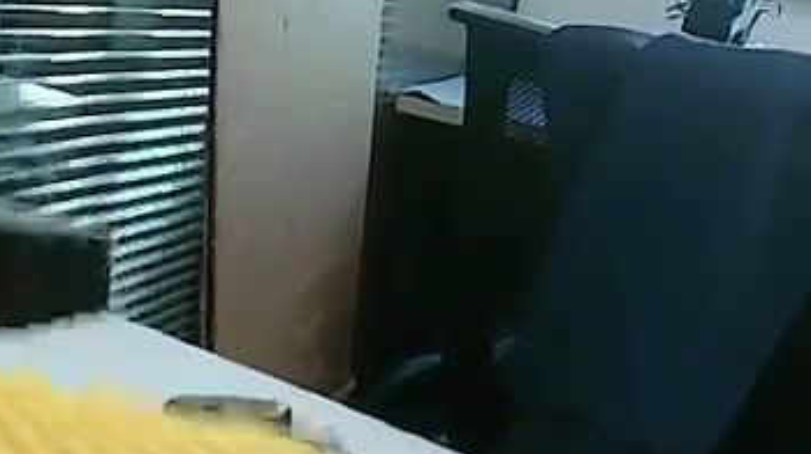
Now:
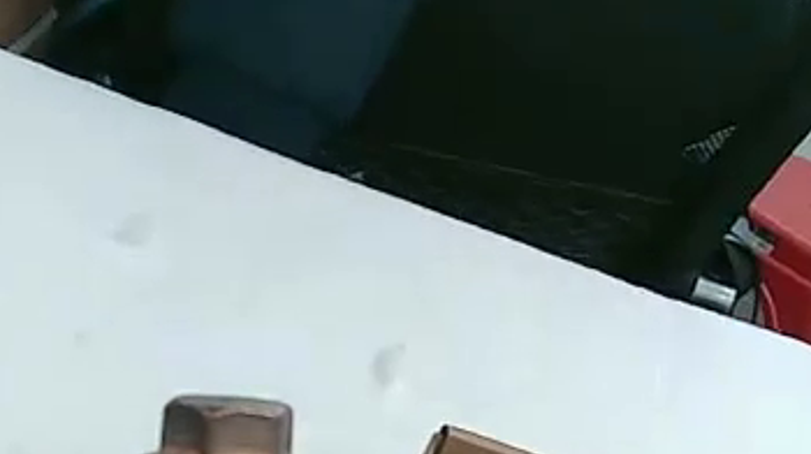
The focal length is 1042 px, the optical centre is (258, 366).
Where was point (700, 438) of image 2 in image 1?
out of view
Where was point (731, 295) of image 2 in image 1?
out of view
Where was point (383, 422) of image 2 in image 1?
out of view
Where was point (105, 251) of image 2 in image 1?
out of view
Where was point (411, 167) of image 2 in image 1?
out of view
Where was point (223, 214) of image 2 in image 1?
out of view
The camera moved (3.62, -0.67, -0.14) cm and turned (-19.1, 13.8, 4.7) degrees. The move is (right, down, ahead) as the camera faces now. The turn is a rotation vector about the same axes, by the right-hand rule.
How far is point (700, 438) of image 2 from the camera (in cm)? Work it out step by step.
Same point in image 1: out of view, so can't triangulate
Estimated depth ≈ 41.5 cm
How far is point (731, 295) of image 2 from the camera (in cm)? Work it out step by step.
Same point in image 1: out of view, so can't triangulate
Estimated depth ≈ 77.1 cm
